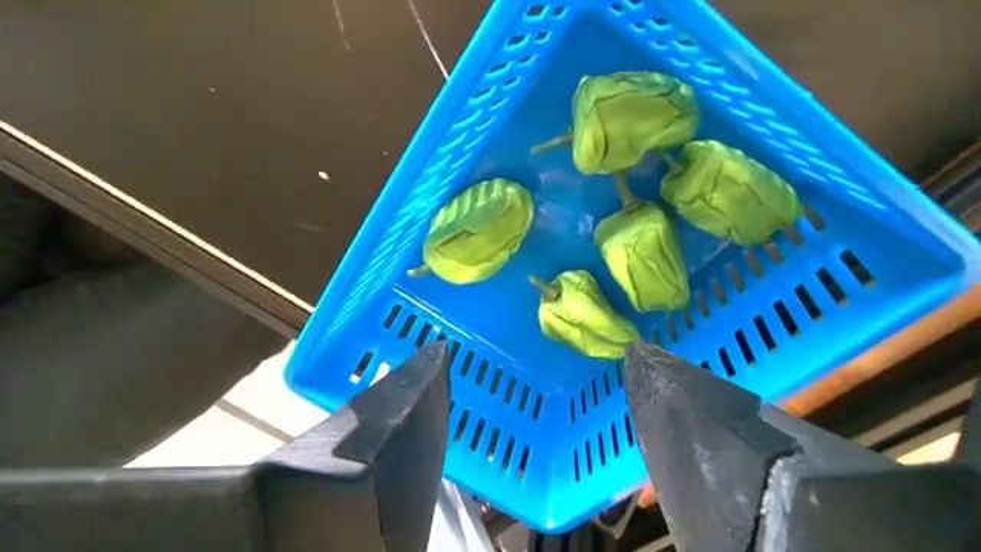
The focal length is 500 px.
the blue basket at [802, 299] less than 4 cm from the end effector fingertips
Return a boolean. False
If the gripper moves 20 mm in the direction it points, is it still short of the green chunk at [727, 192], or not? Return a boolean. True
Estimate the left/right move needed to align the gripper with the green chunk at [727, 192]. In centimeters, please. It's 5.4 cm right.
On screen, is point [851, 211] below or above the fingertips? In the shot, point [851, 211] is above the fingertips.
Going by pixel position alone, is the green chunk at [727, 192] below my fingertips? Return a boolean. False.
